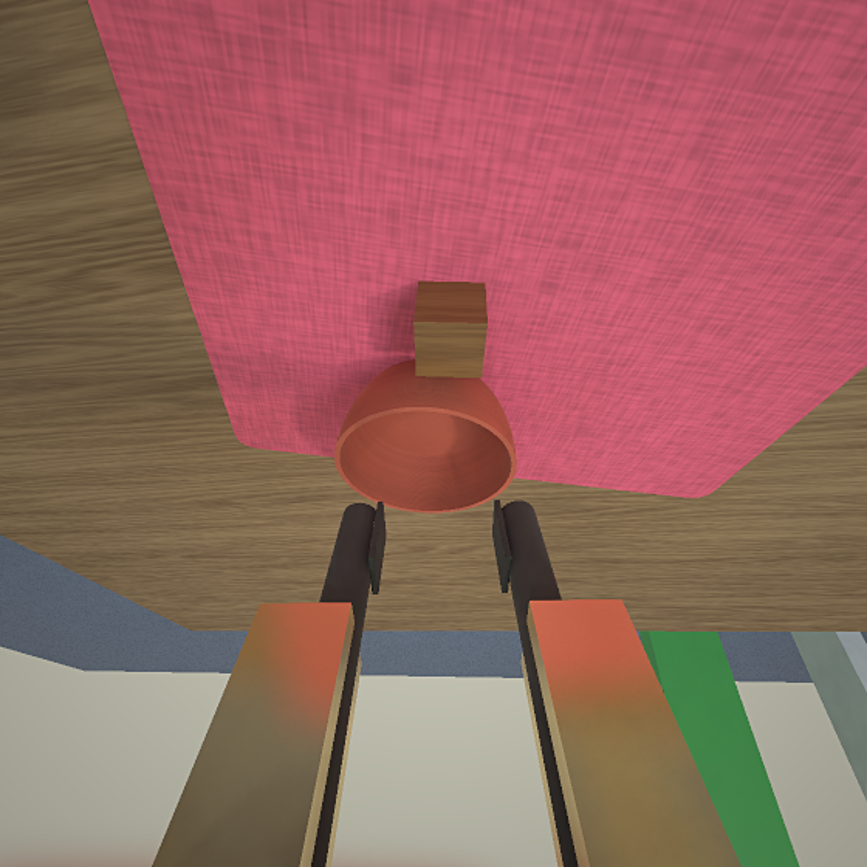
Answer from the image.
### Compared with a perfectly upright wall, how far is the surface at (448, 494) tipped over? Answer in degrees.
5

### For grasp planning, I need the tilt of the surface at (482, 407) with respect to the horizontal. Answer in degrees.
85

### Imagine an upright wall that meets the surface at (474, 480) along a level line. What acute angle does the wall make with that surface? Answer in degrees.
8

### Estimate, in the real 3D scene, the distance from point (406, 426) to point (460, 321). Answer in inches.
4

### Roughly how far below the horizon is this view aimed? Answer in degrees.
39

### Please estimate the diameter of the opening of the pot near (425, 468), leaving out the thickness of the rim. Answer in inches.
4

